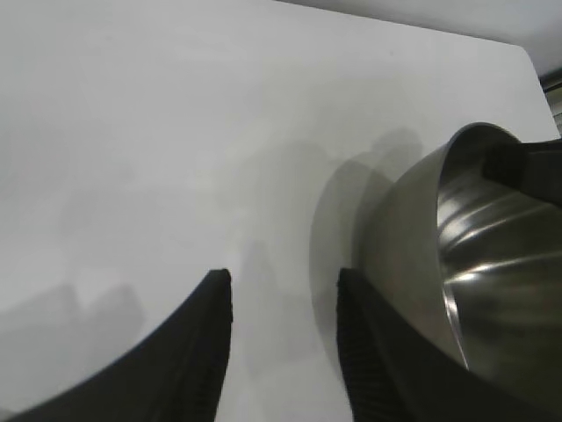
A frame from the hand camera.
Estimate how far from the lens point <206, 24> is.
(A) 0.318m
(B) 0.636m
(A)

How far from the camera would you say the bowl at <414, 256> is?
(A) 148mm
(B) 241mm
(B)

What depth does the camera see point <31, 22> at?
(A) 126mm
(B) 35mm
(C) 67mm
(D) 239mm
(D)

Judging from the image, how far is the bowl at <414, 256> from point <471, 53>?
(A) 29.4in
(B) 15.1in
(B)

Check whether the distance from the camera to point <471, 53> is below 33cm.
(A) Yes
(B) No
(B)

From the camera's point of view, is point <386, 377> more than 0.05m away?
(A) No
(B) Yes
(B)

